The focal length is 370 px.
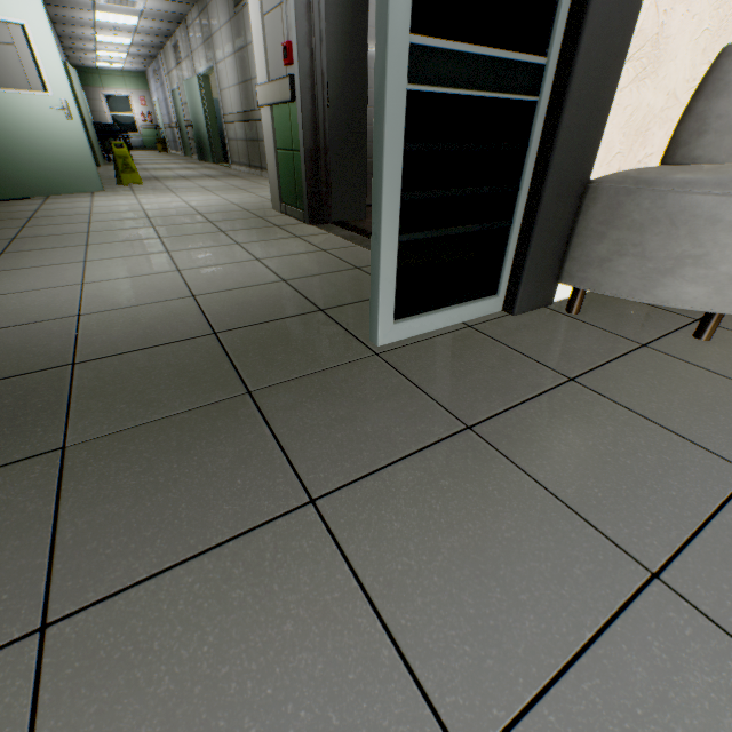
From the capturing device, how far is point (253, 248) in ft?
9.03

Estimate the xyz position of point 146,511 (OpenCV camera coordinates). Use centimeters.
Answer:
(-49, 33, 82)

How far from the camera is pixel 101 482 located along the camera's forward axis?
89 centimetres

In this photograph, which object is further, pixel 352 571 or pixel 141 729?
pixel 352 571

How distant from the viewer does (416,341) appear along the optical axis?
1.53m

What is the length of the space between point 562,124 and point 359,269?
1.29 m

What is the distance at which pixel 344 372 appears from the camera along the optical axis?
132cm

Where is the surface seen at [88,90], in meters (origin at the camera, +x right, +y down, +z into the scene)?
(-13.01, -12.91, 17.17)

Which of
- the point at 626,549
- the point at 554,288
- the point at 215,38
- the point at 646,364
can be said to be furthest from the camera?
the point at 215,38

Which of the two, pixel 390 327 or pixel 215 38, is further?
pixel 215 38

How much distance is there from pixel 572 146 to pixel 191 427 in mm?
1719

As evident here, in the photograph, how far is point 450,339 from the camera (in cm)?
155

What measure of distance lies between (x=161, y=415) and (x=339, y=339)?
714mm

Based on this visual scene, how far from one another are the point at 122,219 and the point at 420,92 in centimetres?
368

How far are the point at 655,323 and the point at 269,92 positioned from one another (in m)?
3.66

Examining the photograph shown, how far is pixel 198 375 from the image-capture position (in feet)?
4.23

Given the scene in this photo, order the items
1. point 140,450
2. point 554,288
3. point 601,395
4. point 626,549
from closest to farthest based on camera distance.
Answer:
point 626,549, point 140,450, point 601,395, point 554,288

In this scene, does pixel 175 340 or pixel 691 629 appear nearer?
pixel 691 629

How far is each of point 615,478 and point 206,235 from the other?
10.7ft

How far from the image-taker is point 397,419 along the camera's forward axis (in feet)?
3.62

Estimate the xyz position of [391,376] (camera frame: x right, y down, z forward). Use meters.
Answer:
(0.09, 0.04, 1.30)

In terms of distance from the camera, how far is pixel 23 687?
56cm

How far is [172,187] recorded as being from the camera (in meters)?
5.96
